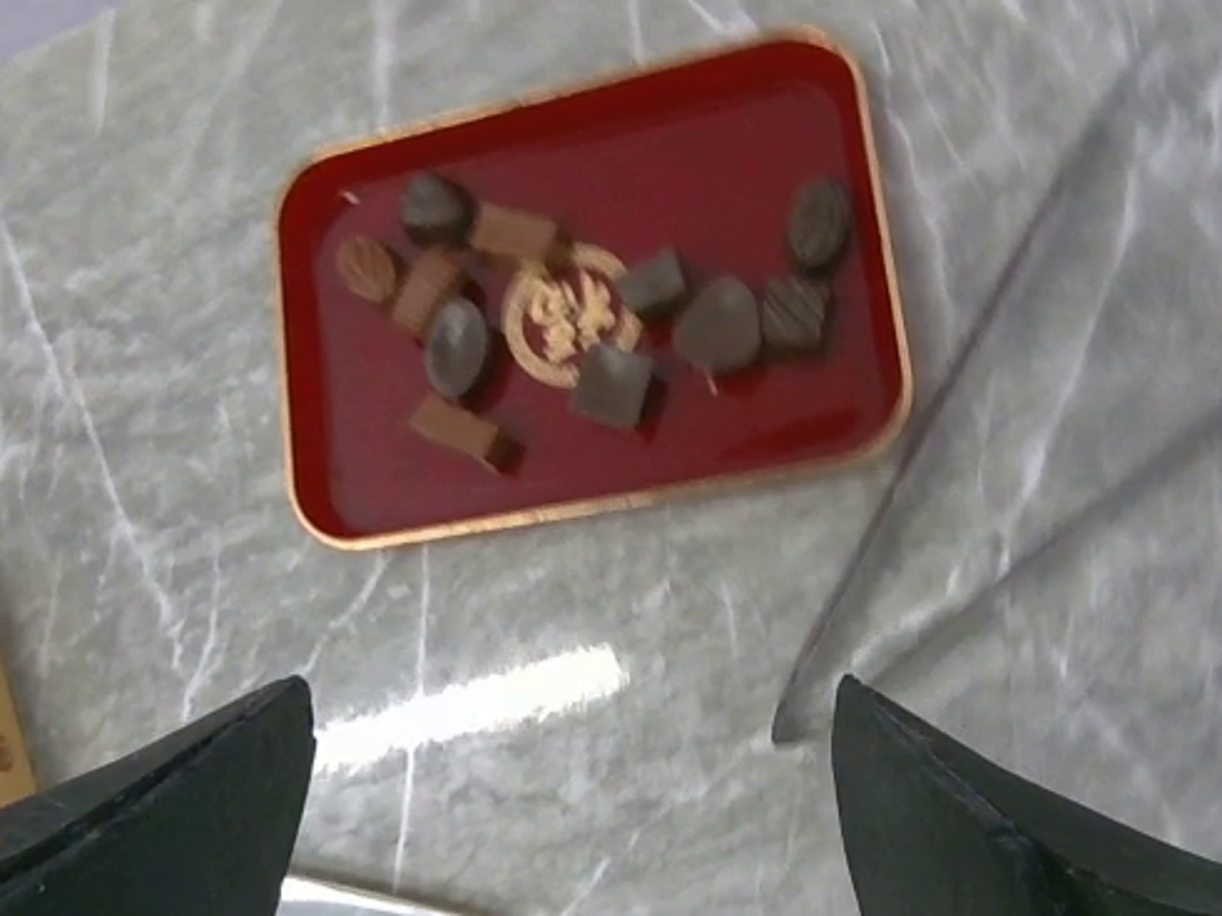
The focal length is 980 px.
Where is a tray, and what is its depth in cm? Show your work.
Location: (787, 414)
Endpoints: (282, 361), (888, 229)
Size in the image = √((888 - 282)² + (361 - 229)²) = 620 px
Actual size ≈ 24.1 cm
Depth = focal length × actual size / size in the image = 980 × 24.1 / 620 = 38.1 cm
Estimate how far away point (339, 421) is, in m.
0.407
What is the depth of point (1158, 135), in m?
0.342
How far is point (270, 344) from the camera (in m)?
0.423
